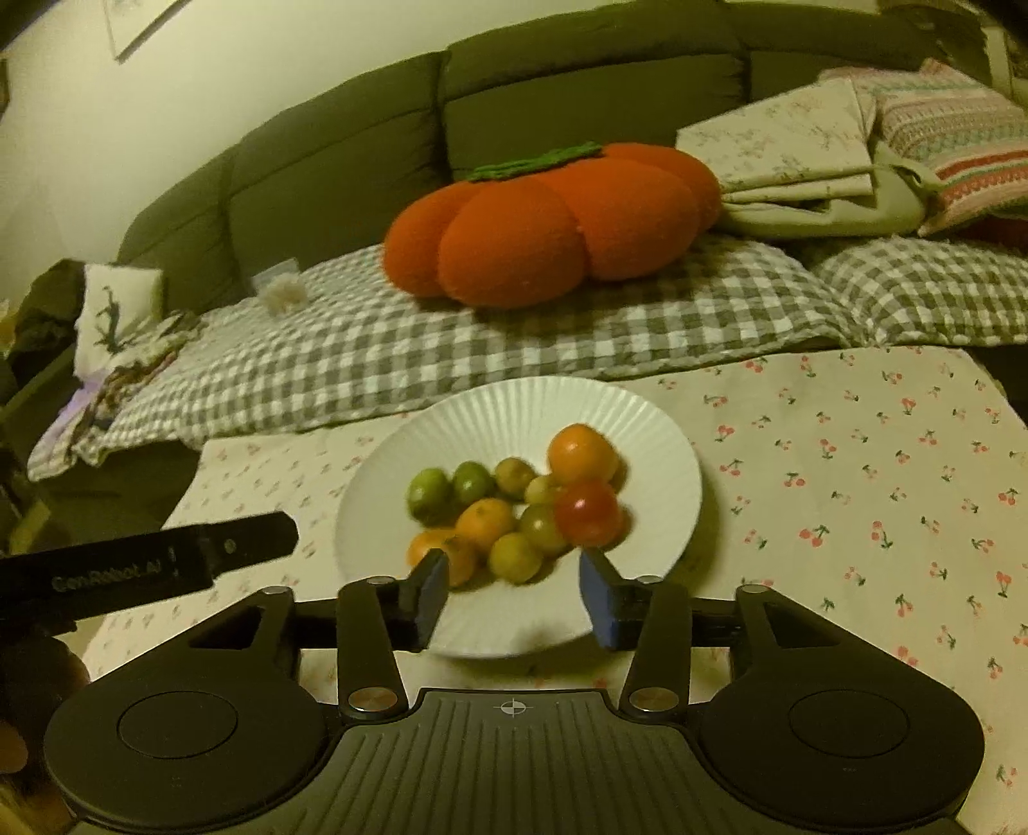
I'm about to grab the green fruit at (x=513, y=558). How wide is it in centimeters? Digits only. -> 2.6
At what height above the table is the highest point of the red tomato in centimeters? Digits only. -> 4.6
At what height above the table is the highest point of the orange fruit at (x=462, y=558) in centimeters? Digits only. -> 4.7
